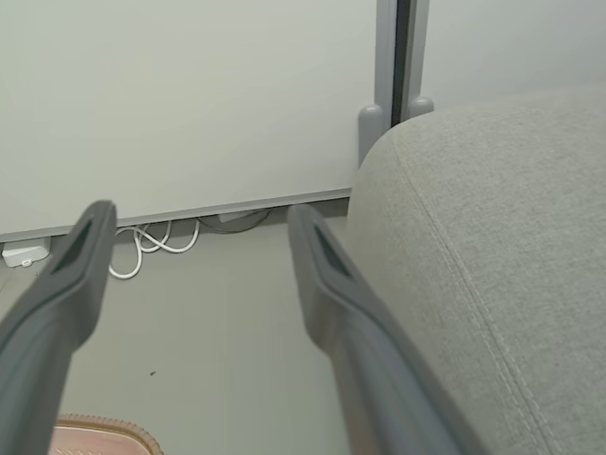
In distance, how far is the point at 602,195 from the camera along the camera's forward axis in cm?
33.1

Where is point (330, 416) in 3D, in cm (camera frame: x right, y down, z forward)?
(3.2, 24.2, 60.1)

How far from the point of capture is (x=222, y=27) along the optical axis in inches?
24.91

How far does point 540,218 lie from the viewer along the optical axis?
1.069 ft

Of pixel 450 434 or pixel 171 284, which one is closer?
pixel 450 434

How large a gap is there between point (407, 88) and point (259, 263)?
39.4 centimetres

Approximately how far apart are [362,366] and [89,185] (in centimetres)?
80.5

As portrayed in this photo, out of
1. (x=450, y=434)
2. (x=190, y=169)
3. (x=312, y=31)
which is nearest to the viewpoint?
(x=450, y=434)

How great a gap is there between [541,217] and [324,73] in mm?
467

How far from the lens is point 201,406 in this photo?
0.608 metres

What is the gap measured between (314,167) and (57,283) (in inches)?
29.80

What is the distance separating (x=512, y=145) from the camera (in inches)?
15.74

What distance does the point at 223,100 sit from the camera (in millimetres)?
705

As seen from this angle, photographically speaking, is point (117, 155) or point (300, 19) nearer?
point (300, 19)

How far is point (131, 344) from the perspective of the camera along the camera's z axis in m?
0.683

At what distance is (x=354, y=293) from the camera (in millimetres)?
83

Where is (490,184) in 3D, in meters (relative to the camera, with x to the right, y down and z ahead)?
(0.139, -0.034, 0.366)

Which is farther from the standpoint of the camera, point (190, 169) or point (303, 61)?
point (190, 169)

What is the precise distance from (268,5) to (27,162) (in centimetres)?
50.0

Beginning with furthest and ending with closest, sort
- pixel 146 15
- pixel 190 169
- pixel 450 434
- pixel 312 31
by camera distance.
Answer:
pixel 190 169, pixel 312 31, pixel 146 15, pixel 450 434

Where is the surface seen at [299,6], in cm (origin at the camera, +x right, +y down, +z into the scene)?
(-0.4, -32.5, 63.6)

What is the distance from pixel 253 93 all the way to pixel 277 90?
0.038 meters

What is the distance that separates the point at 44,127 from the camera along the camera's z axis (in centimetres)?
67.3
